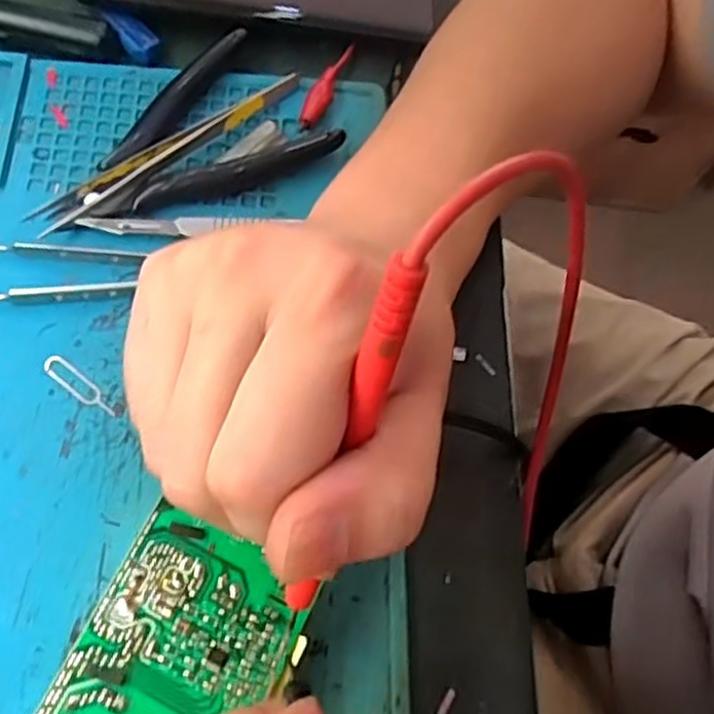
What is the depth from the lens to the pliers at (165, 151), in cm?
30.3
